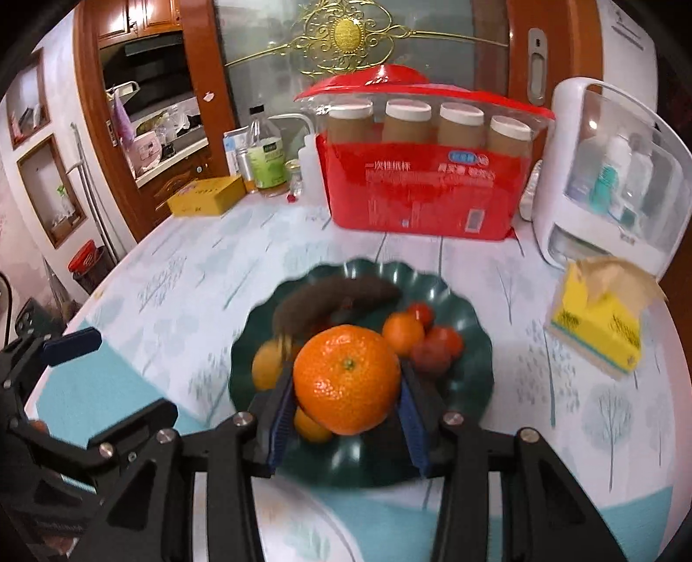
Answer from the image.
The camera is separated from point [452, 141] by 27 cm.
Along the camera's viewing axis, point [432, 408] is 8 cm out.
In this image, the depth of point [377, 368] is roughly 10 cm.
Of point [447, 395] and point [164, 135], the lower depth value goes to point [447, 395].
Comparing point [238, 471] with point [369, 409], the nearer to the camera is point [238, 471].
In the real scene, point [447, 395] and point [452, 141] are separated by 28 cm, point to point.
